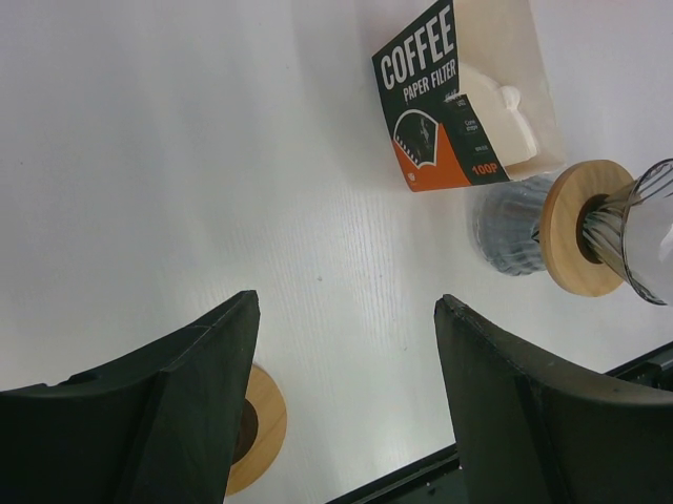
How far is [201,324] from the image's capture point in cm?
11.0

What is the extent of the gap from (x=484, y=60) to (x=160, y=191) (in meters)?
0.267

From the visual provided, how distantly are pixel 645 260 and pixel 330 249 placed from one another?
24.1cm

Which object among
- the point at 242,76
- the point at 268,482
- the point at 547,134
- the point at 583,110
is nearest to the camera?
the point at 547,134

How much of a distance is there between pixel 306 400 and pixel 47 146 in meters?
0.291

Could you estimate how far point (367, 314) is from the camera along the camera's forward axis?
396 mm

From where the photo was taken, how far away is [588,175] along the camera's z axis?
34.6cm

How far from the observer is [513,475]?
79 mm

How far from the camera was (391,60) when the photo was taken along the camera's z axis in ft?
1.108

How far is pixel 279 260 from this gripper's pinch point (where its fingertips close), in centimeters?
21.7

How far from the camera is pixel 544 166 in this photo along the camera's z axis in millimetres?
307

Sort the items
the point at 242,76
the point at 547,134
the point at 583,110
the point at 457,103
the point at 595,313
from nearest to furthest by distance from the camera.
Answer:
the point at 457,103
the point at 547,134
the point at 242,76
the point at 583,110
the point at 595,313

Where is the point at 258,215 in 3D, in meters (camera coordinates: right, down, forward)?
(-0.071, -0.031, 0.348)

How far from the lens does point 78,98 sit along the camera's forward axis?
29.2 cm

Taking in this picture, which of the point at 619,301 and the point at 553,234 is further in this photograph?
the point at 619,301

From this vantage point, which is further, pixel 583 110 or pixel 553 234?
pixel 583 110

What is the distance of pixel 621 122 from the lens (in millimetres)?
510

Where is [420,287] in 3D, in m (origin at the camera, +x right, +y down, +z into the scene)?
(0.079, 0.035, 0.417)

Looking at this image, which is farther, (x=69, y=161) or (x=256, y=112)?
(x=256, y=112)

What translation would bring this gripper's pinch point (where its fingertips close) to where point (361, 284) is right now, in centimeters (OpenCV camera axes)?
(1.7, 1.1, 24.2)

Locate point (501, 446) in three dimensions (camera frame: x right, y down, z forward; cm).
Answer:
(3.3, 4.1, 8.5)

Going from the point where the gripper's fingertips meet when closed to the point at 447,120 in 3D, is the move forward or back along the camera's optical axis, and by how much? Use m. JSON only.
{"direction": "forward", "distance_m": 0.150}

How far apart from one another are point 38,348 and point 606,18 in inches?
26.22

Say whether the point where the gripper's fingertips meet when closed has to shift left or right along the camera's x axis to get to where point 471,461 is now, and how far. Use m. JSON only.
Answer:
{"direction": "right", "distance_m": 0.032}

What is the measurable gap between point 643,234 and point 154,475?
1.081ft

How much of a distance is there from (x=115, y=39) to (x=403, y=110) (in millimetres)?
227

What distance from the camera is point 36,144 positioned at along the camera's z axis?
0.285 meters
